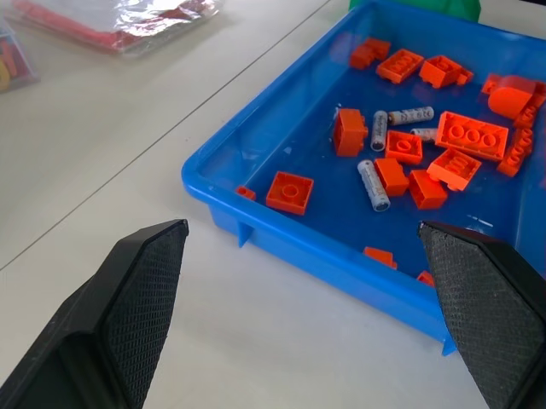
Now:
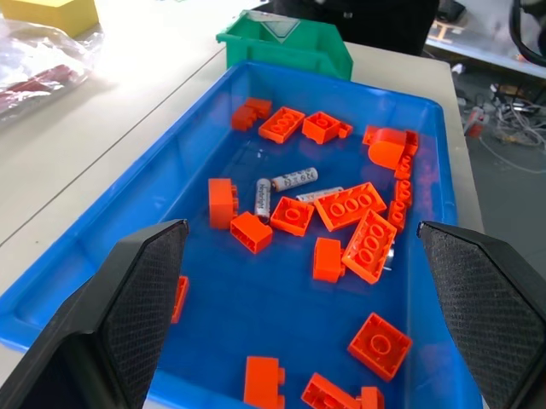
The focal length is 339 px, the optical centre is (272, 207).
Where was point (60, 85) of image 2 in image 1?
[198, 15]
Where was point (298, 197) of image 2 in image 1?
[414, 130]
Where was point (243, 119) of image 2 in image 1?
[362, 57]
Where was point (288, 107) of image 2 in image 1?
[407, 50]
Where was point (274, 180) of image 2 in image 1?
[391, 113]
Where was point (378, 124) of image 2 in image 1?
[502, 73]
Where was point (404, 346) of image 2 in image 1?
hidden
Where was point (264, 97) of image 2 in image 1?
[384, 39]
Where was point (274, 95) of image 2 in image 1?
[394, 36]
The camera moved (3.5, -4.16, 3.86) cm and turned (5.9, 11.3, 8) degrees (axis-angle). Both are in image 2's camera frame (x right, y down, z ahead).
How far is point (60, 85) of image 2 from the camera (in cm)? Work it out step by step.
In image 1: (198, 15)
Lens distortion: small
Without the rotation = (198, 15) rotated by (-5.9, -11.3, -8) degrees = (105, 64)
Parallax in x = 105 − 60 = 45 px
Pixels from centre = 105 − 272 = -167 px
Depth = (focal length × move right − pixels from centre × move ahead) ÷ parallax = (339 × 3.5 − (-167) × 3.86) ÷ 45 = (1186.5 − (-644.62)) ÷ 45 = 1831.12 ÷ 45 = 40.7 cm
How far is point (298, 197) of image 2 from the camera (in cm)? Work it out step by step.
In image 1: (414, 130)
Lens distortion: small
Without the rotation = (414, 130) rotated by (-5.9, -11.3, -8) degrees = (330, 156)
Parallax in y = 156 − 197 = -41 px
Pixels from centre = 156 − 207 = -51 px
Depth = (focal length × move down − pixels from centre × move ahead) ÷ parallax = (339 × (-4.16) − (-51) × 3.86) ÷ (-41) = (-1410.24 − (-196.86)) ÷ (-41) = -1213.38 ÷ (-41) = 29.6 cm
